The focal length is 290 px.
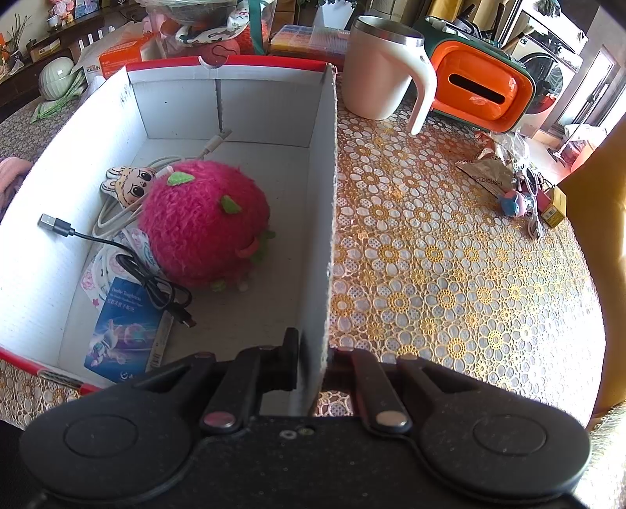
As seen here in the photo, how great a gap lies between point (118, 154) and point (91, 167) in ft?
0.16

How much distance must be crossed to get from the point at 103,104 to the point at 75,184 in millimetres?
81

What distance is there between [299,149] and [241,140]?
0.214 ft

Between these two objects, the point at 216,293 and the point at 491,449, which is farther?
the point at 216,293

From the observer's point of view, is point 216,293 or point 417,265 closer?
point 216,293

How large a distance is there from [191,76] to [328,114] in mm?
152

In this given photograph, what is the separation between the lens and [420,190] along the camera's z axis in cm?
30.3

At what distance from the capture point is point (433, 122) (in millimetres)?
380

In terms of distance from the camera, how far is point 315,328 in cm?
11.3

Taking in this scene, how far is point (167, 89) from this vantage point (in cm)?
23.1

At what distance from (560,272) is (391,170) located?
0.896 ft

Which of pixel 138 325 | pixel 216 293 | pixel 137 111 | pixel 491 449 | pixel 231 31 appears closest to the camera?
pixel 491 449

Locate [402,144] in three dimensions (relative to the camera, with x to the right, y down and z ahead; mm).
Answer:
(120, -159, 339)

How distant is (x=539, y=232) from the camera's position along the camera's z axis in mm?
291

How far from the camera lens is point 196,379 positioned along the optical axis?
0.07 meters

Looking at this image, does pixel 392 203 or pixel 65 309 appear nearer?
pixel 65 309

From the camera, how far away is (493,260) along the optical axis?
0.902 feet

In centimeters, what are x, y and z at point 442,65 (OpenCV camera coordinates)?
(18.4, -27.7, 29.9)

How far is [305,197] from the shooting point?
27.2 cm

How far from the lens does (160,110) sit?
0.25 meters

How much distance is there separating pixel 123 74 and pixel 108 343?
9.89 inches

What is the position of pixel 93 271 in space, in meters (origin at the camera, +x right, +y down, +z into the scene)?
(-0.186, 0.004, 0.201)

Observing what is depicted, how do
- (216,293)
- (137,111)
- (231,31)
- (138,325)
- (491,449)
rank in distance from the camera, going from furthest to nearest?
(231,31), (137,111), (216,293), (138,325), (491,449)
